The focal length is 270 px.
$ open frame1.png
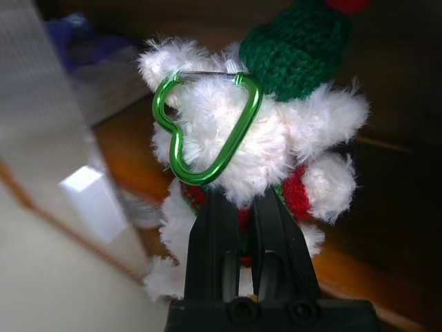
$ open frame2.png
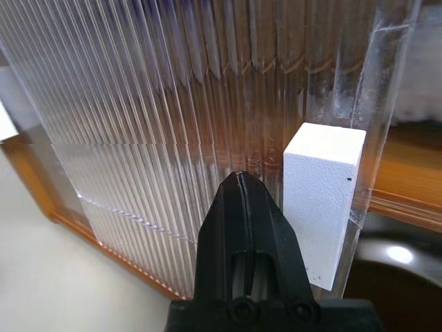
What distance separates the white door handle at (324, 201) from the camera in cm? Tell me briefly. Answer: Looks like 8.4 centimetres.
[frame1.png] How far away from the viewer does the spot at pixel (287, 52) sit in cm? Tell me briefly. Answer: 7.9 centimetres or so.
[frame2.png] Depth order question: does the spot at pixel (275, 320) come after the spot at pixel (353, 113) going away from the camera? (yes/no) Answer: No
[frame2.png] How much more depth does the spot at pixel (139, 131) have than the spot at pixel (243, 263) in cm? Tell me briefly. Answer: 11.2 centimetres behind.
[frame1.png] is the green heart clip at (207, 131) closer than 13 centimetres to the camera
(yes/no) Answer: Yes
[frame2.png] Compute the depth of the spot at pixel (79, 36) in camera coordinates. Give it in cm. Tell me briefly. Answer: It's 16.7 centimetres away.
